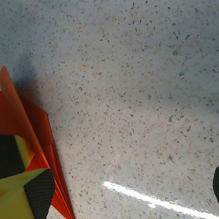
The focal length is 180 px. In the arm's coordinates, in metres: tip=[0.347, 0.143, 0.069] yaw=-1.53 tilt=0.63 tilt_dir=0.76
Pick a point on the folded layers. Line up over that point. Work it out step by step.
Folded layers: at (26, 123)
Spot straight below the gripper: (165, 153)
Error right in the image ≈ -0.155 m
Error up in the image ≈ 0.022 m
Image right, in the arm's axes = (cos(yaw), sin(yaw)) = (cos(-1.53), sin(-1.53)) = (0.041, -0.999)
Image up, in the arm's axes = (-sin(yaw), cos(yaw)) = (0.999, 0.041)
Move = error right * image right + error up * image up = -0.155 * (0.041, -0.999) + 0.022 * (0.999, 0.041) = (0.016, 0.156) m
Target = tip + move = (0.347, 0.143) + (0.016, 0.156) = (0.363, 0.299) m
Length of the move = sqrt(0.016^2 + 0.156^2) = 0.157 m
Lined up to begin with (within 0.02 m)? 0.157 >= 0.02, so no
